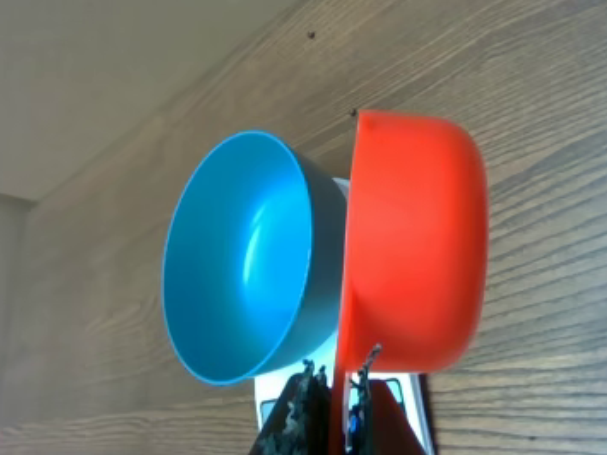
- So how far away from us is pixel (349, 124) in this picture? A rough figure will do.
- 46 cm
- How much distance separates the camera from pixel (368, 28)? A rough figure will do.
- 47 cm
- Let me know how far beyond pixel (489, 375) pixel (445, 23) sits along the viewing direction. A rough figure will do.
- 8 cm
